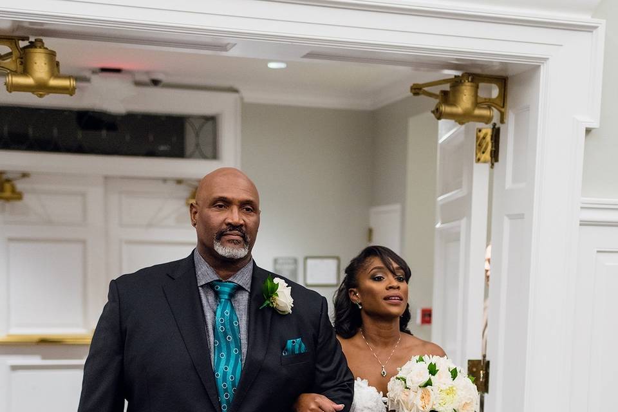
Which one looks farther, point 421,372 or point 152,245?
point 152,245

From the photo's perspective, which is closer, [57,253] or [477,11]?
[477,11]

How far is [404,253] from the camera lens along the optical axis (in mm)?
4969

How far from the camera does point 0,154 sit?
4.84 m

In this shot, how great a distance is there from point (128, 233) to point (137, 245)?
11 cm

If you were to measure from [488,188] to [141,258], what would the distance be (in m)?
3.31

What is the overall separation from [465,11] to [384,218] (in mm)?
3528

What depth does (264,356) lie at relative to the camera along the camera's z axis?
1820mm

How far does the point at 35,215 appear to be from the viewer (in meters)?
4.93

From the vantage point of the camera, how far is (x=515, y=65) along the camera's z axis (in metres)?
2.07

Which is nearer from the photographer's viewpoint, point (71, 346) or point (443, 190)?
point (443, 190)

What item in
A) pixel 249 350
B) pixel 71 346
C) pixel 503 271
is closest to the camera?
pixel 249 350

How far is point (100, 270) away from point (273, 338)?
348 centimetres

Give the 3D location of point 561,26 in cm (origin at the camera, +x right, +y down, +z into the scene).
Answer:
(75, -53, 204)

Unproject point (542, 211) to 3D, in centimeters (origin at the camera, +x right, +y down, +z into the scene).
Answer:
(69, 2, 204)

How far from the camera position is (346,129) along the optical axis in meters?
5.75

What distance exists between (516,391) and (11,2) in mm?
1784

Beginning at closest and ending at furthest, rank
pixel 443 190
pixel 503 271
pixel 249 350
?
pixel 249 350 < pixel 503 271 < pixel 443 190

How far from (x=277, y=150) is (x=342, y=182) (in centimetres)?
62

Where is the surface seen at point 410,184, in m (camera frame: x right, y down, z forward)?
(0.73, -0.16, 4.98)

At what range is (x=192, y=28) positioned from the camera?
180 centimetres

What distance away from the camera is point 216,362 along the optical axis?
70.9 inches

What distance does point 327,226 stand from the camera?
570cm
